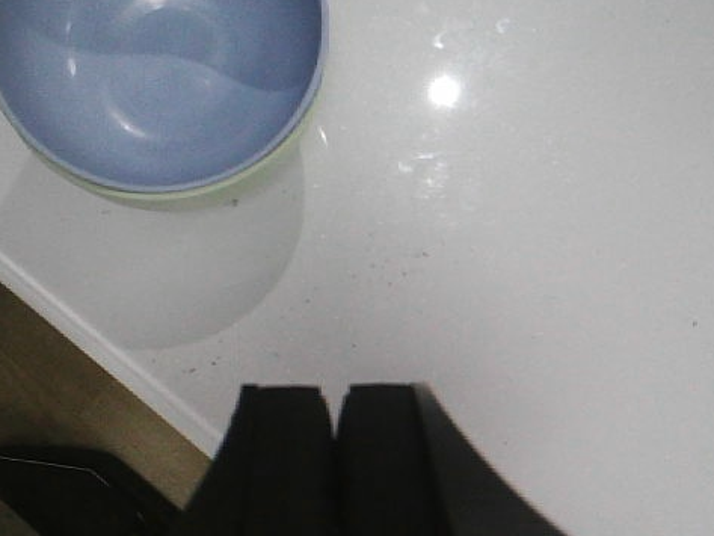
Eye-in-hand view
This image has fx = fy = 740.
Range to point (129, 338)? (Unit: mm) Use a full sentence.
Point (129, 338) lies at roughly 322 mm from the camera.
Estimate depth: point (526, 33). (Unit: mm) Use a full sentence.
Looking through the camera, point (526, 33) is about 380 mm away.
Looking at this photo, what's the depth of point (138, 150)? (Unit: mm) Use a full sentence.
The distance from the camera to point (138, 150) is 326 mm.
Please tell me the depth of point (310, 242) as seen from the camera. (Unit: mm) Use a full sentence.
The distance between the lens and point (310, 242) is 339 mm.
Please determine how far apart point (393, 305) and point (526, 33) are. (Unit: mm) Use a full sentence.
distance from point (393, 305) to point (526, 33) is roughly 160 mm
